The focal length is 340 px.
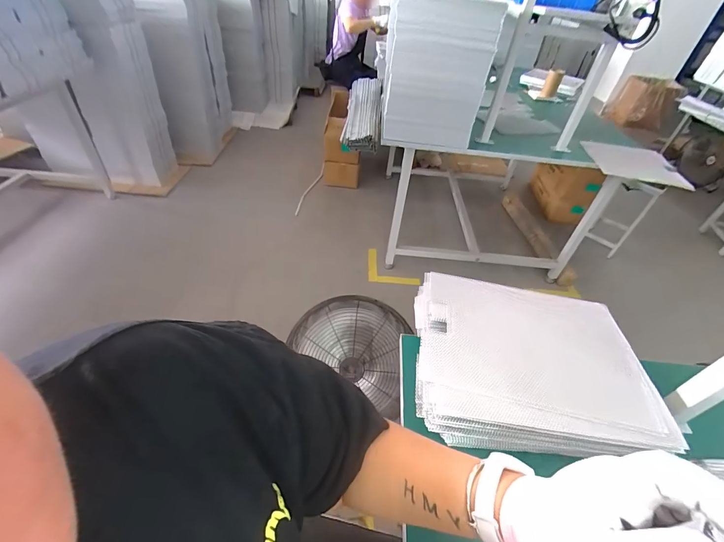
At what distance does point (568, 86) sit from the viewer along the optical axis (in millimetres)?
1866

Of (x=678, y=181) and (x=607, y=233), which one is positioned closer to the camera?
(x=678, y=181)

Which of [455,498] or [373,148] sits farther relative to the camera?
[373,148]

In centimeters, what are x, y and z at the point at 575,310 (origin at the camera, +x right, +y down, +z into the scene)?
(37.2, 6.9, 59.5)

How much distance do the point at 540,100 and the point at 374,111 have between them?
918 millimetres

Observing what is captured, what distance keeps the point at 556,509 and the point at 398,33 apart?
53.40 inches

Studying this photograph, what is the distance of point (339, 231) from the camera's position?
7.565 feet

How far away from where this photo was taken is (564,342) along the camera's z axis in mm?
591

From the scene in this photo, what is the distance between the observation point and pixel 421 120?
1290mm

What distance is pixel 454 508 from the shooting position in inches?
11.14

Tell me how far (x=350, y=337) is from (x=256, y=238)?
1170 millimetres

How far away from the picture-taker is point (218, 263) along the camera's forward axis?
198.9 cm

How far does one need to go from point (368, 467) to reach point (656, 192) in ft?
6.853

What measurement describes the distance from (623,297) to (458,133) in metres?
1.701

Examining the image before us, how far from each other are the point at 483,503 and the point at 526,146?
1.448m

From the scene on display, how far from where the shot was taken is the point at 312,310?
115.0 cm

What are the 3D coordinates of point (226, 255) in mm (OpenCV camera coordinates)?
(-796, -94, 2004)

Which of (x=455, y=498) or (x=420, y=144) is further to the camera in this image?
(x=420, y=144)

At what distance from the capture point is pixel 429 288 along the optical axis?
2.154 ft

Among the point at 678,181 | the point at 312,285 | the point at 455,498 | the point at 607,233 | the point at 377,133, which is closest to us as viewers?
the point at 455,498

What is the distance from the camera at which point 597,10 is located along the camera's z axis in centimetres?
99.7

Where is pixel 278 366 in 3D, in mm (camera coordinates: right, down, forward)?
(-71, 81, 290)

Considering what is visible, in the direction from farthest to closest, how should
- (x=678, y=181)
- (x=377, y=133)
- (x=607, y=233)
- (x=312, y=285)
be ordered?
(x=607, y=233), (x=312, y=285), (x=377, y=133), (x=678, y=181)
